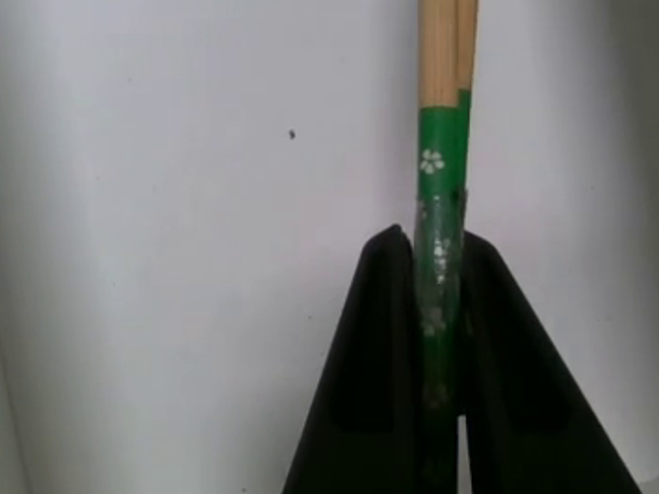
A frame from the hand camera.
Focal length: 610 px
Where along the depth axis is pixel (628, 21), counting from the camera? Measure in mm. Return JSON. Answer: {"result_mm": 232}
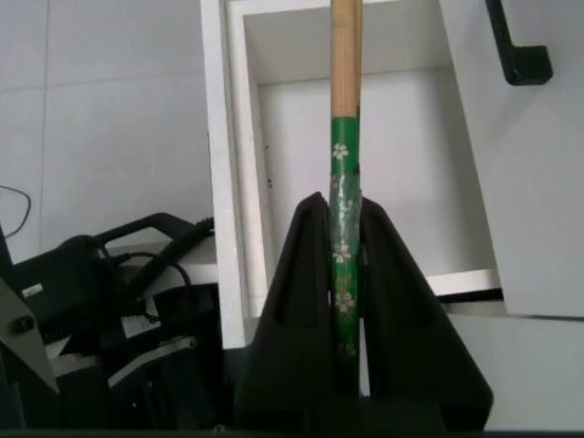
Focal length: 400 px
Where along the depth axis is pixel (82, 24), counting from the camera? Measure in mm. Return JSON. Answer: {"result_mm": 1156}
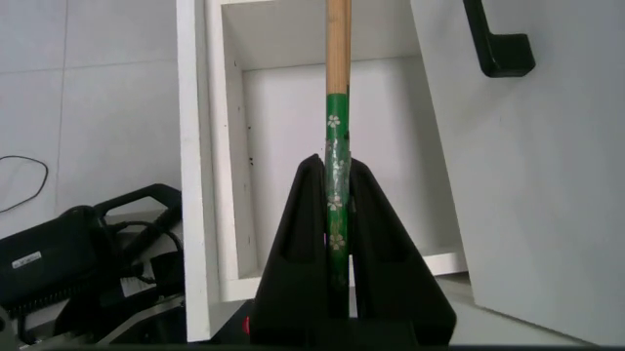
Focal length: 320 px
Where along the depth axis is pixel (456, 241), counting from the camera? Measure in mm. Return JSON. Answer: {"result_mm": 423}
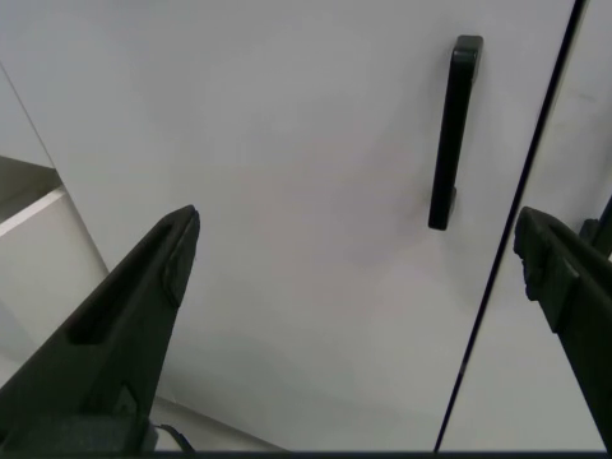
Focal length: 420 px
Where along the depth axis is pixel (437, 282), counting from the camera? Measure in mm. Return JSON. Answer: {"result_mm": 287}
